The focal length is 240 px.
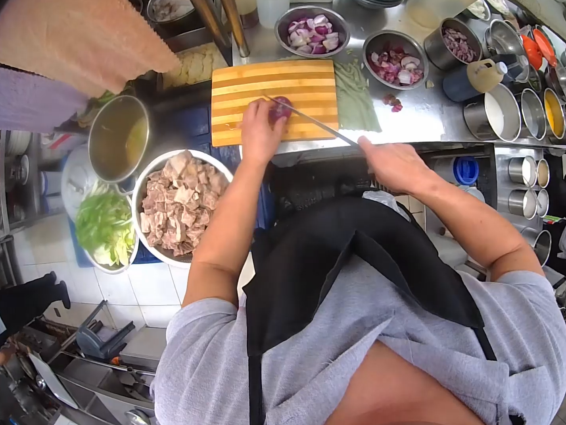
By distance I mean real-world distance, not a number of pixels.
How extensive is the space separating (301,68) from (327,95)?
9.2cm

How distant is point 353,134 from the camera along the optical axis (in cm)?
55.4

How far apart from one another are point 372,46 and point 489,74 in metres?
0.305

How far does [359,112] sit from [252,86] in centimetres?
26.8

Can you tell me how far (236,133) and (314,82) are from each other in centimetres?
22.2

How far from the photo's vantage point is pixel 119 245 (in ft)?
2.554

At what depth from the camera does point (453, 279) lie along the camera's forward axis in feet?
0.706

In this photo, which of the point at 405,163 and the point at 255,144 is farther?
the point at 255,144

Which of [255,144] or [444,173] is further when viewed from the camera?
[444,173]

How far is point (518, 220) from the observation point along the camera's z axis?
67.4 centimetres

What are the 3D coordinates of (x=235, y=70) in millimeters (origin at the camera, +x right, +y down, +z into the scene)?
(-126, -350, 523)

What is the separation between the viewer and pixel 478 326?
0.461 feet

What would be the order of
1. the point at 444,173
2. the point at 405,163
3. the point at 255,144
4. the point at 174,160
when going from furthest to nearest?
the point at 444,173 > the point at 174,160 > the point at 255,144 > the point at 405,163

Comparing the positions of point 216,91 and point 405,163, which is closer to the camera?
point 405,163

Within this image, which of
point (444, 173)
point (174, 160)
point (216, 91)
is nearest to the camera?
point (216, 91)

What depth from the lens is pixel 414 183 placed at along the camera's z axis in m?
0.335

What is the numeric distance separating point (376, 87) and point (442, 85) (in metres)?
0.221

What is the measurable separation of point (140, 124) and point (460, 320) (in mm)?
999

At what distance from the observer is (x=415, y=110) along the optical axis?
1.775ft

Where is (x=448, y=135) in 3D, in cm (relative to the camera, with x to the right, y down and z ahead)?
(46.6, -22.7, 55.4)

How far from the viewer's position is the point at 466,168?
99.5cm

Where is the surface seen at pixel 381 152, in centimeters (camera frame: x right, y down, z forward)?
(16.4, -10.2, 37.7)

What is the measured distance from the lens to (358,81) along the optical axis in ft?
1.744
